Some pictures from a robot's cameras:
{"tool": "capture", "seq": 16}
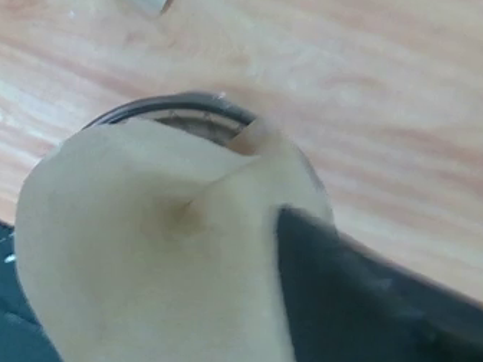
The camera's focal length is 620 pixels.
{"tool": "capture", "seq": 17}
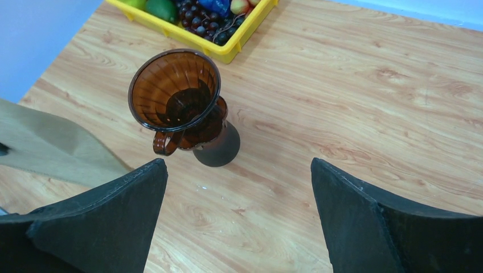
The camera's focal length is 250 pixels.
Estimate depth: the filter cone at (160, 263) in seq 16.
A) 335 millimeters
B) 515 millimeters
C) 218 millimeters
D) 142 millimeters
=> C
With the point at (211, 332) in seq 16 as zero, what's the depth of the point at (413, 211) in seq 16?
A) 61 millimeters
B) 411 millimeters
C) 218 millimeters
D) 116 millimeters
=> C
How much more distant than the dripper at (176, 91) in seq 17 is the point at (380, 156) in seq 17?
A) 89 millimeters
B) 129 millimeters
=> A
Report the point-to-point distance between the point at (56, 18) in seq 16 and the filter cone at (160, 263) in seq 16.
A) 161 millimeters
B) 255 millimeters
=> B
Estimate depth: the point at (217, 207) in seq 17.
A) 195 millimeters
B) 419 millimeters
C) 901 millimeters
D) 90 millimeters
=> B
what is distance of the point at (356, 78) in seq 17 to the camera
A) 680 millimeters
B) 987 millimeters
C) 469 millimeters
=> C
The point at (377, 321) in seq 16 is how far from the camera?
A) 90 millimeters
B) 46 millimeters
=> A
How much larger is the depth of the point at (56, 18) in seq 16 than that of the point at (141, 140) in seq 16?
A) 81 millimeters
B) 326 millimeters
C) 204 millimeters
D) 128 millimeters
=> C
